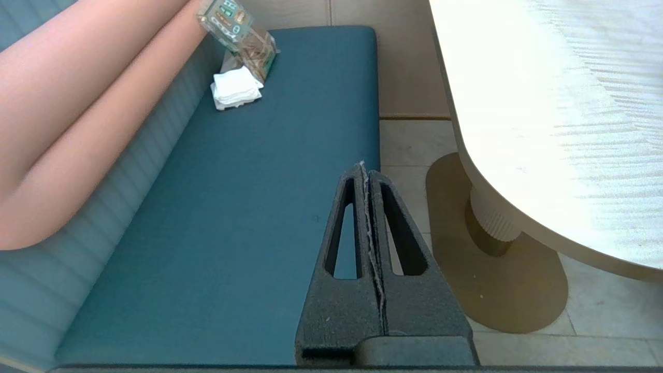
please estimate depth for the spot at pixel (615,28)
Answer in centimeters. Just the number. 52.8
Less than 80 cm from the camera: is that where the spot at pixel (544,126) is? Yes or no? Yes.
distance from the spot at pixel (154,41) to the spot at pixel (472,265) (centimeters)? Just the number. 108.6
